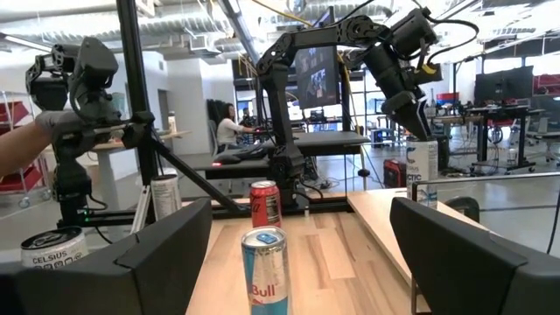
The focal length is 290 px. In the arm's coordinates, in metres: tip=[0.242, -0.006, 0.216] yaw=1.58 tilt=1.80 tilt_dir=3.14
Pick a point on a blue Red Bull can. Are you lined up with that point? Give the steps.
Blue Red Bull can: at (265, 268)
Going straight down, the gripper lands: below the picture
Gap right in the picture ≈ -0.032 m
Gap up in the picture ≈ 0.188 m
Picture right, in the arm's axes = (cos(yaw), sin(yaw)) = (cos(1.58), sin(1.58)) = (-0.009, 1.000)
Picture up, in the arm's axes = (-sin(yaw), cos(yaw)) = (-1.000, -0.009)
Move = gap right × picture right + gap up × picture up = -0.032 × (-0.009, 1.000) + 0.188 × (-1.000, -0.009) = (-0.188, -0.034) m
New position = tip + move = (0.242, -0.006) + (-0.188, -0.034) = (0.054, -0.040) m
Distance to move = √((-0.188)² + (-0.034)²) = 0.191 m
Lined up (within 0.02 m)? 0.191 ≥ 0.02, so no
